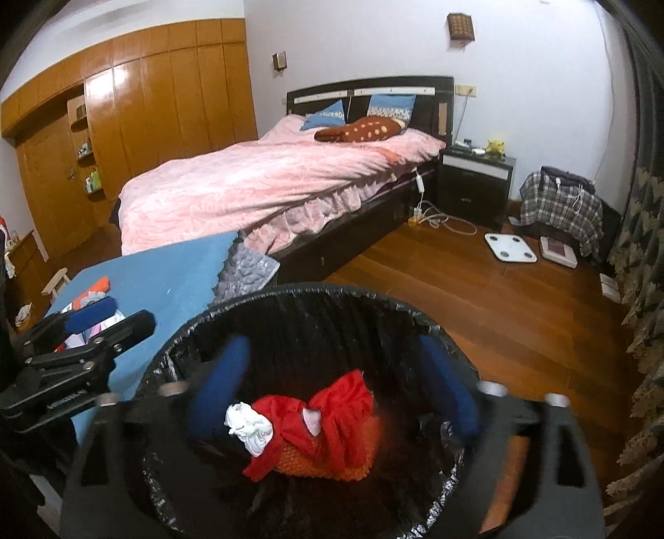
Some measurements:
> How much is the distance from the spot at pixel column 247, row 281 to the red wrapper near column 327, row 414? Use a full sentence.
A straight line from the spot at pixel column 247, row 281 to the red wrapper near column 327, row 414 would be 385 mm long.
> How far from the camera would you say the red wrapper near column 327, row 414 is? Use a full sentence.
The estimated depth of the red wrapper near column 327, row 414 from the camera is 279 mm.
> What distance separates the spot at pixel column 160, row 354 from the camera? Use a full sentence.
From the look of it, the spot at pixel column 160, row 354 is 237 mm from the camera.
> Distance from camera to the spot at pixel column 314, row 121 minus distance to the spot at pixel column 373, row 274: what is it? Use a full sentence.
From the viewpoint, the spot at pixel column 314, row 121 is farther than the spot at pixel column 373, row 274 by approximately 816 mm.
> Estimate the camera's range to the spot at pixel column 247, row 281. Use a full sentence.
In camera coordinates, the spot at pixel column 247, row 281 has a depth of 573 mm.
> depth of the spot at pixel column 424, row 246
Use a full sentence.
The spot at pixel column 424, row 246 has a depth from the camera of 1339 mm.
